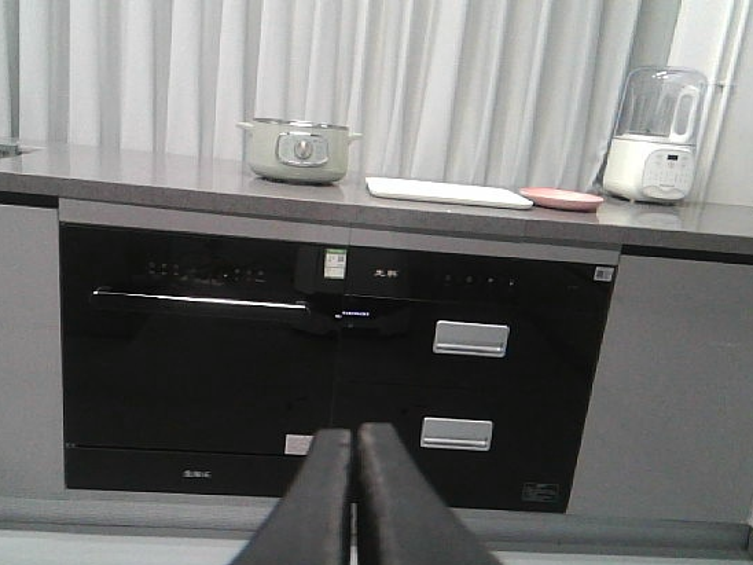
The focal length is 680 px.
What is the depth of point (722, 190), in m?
2.077
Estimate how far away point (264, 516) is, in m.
1.625
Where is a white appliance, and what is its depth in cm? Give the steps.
Pixel: (650, 161)
Endpoints: (616, 129), (695, 139)
Size in the image = sqrt((695 - 616)^2 + (139 - 129)^2) = 80 px
Actual size: about 21.2 cm
Distance from the camera = focal length * actual size / size in the image = 680 * 21.2 / 80 = 180.2 cm
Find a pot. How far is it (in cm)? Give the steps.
Pixel: (302, 151)
Endpoints: (248, 147), (347, 155)
Size in the image = sqrt((347 - 248)^2 + (155 - 147)^2) = 99 px
Actual size: about 23.3 cm
Distance from the camera = focal length * actual size / size in the image = 680 * 23.3 / 99 = 160.0 cm
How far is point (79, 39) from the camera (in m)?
1.872
